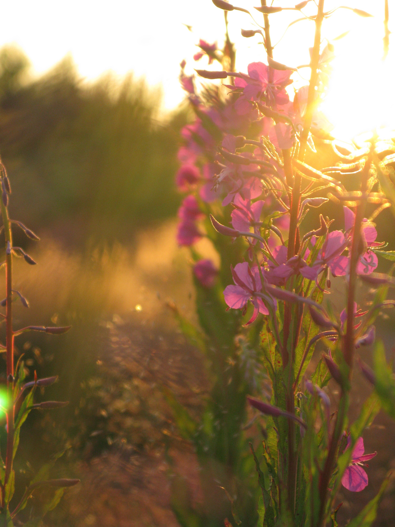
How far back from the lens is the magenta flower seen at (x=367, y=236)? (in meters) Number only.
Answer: 0.227
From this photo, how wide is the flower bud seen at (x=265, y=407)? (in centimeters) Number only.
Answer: 0.4
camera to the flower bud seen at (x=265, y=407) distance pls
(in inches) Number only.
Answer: 7.5
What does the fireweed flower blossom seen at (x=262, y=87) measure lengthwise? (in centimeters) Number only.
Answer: 2.8
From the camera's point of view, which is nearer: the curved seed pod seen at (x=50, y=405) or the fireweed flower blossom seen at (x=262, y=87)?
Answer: fireweed flower blossom
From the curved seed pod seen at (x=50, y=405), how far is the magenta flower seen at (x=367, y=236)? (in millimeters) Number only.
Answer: 178
